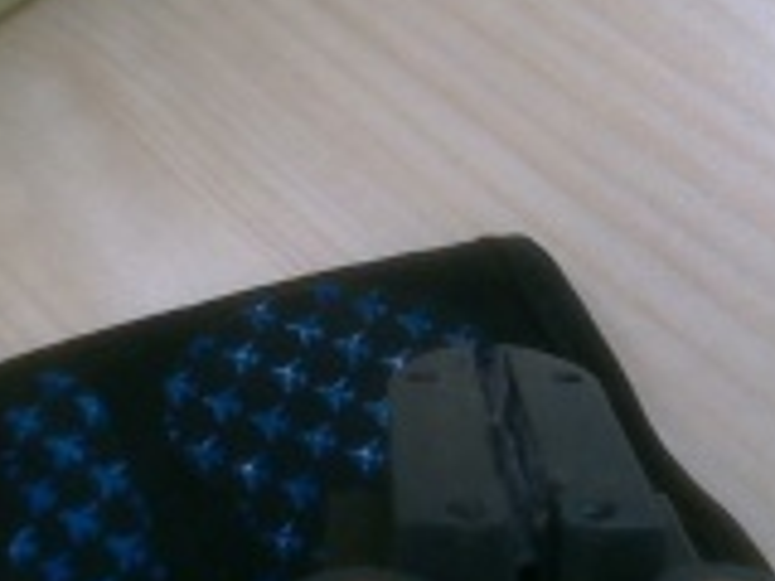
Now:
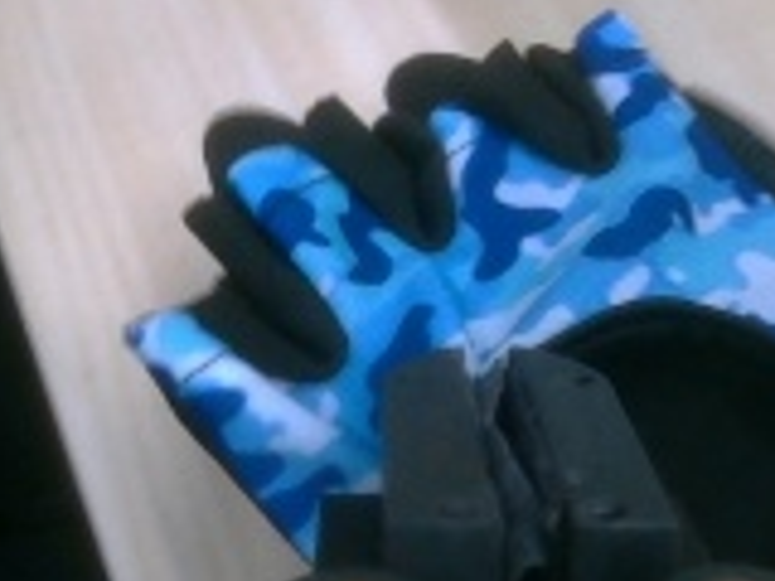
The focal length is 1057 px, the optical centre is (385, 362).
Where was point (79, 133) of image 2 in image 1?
out of view
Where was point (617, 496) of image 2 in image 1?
on the gripper
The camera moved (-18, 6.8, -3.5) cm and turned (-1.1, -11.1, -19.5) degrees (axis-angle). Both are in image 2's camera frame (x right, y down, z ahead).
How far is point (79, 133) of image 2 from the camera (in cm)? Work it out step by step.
Match in image 1: out of view, so can't triangulate
Depth: about 16.7 cm
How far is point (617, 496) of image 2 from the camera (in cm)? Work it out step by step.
Match in image 1: it moves with the camera, so can't triangulate
Depth: about 7.8 cm
